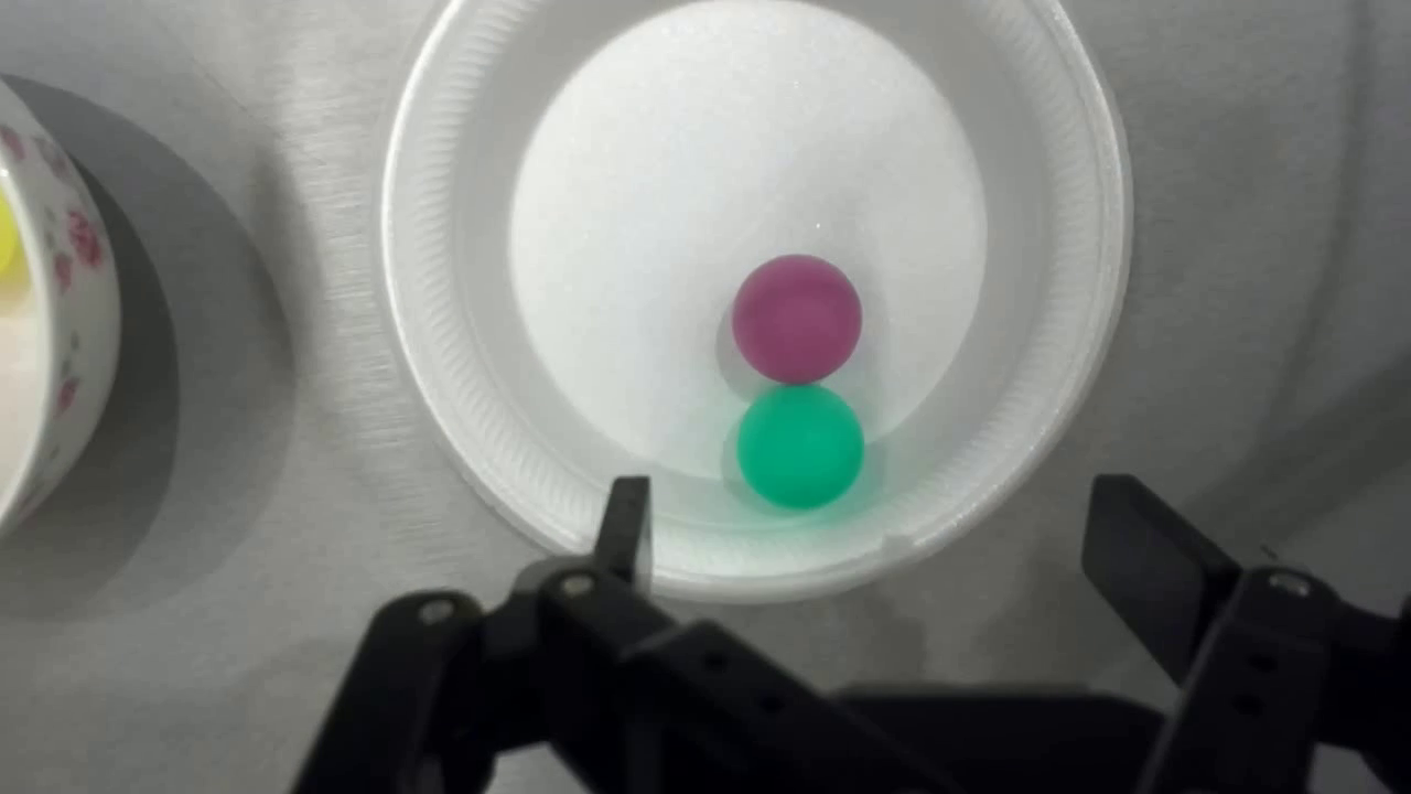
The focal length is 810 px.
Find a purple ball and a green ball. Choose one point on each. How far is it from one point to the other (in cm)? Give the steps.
Purple ball: at (796, 321), depth ≈ 22.7 cm
Green ball: at (800, 431), depth ≈ 24.3 cm
Offset across the image ≈ 3.2 cm
Depth offset = 24.3 - 22.7 = 1.6 cm
Total distance = √(offset across the image² + depth offset²) = √(3.2² + 1.6²) = 3.6 cm
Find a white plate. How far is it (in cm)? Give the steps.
Location: (644, 145)
Edges: (387, 299), (1120, 299)
Span in the image = 1120 - 387 = 733 px
Real span ≈ 22.4 cm
Depth = focal length · real span / span in the image = 810 · 22.4 / 733 = 24.8 cm
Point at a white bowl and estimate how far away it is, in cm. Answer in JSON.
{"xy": [61, 326], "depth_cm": 19.7}
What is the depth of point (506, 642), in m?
0.112
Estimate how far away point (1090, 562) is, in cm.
15.8
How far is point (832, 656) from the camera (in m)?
0.295
